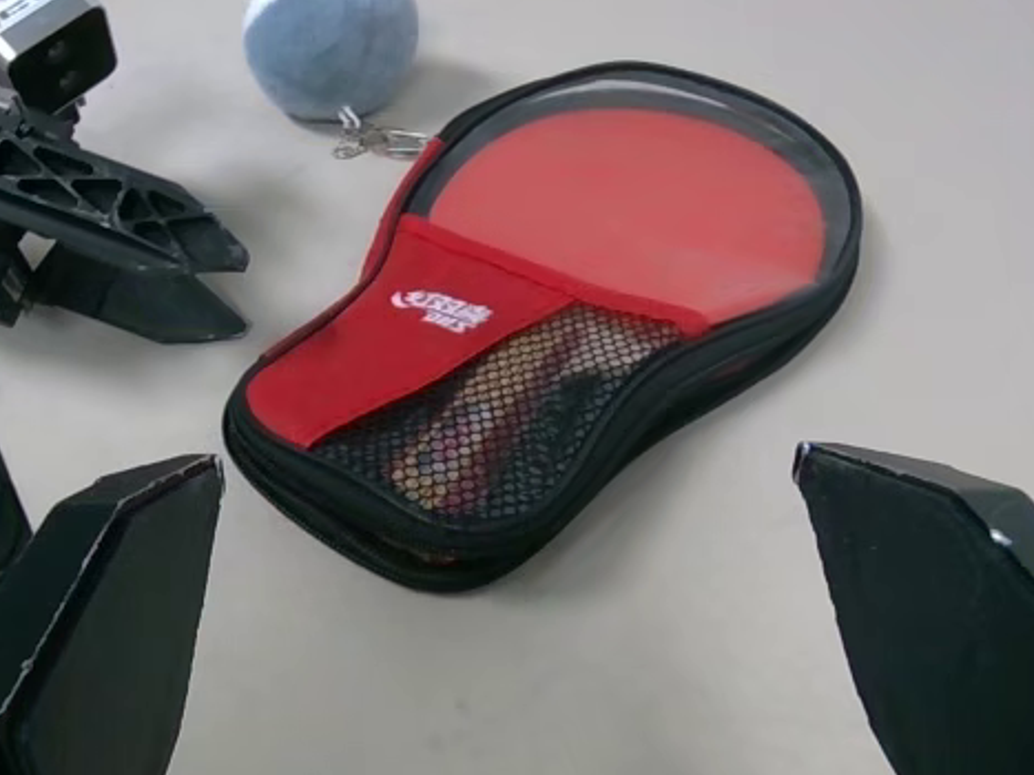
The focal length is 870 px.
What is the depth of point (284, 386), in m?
0.282
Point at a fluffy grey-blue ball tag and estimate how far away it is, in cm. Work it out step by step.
Pixel: (333, 14)
Endpoints: (246, 17), (417, 17)
Span in pixels = 417 - 246 = 171 px
Physical span: about 7.5 cm
Distance = focal length * physical span / span in pixels = 870 * 7.5 / 171 = 38.2 cm
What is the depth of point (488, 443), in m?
0.267
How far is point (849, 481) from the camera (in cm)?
9.0
